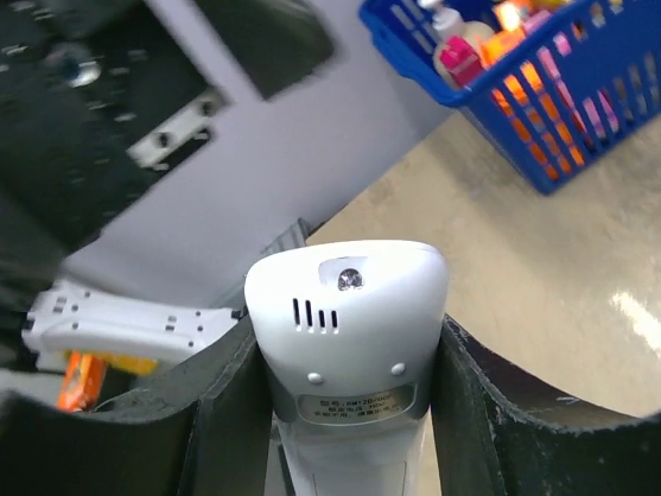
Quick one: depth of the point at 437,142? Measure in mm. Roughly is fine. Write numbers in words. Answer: six hundred seventy-nine millimetres
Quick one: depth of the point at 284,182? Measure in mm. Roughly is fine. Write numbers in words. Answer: seven hundred thirty-two millimetres
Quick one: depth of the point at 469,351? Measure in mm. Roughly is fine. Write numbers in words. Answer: one hundred one millimetres
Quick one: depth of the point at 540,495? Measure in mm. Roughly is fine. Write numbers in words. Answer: fifty-six millimetres
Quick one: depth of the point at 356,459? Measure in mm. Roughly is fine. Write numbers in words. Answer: one hundred twenty-five millimetres
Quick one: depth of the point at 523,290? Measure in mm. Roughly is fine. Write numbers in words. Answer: four hundred seventy-eight millimetres
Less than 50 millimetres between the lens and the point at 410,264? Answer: no
